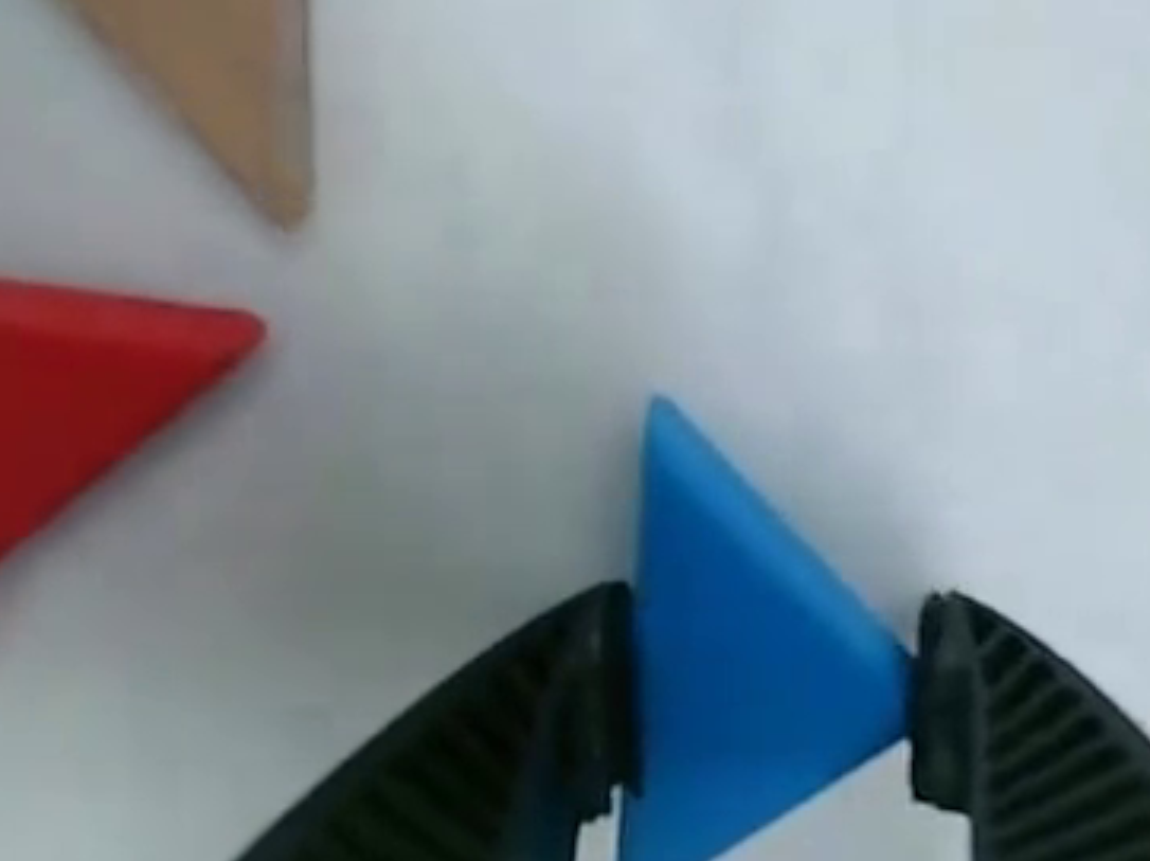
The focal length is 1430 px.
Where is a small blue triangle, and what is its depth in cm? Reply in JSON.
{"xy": [735, 687], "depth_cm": 11.7}
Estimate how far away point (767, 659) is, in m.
0.12
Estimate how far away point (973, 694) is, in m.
0.11
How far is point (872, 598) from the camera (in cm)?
11.9
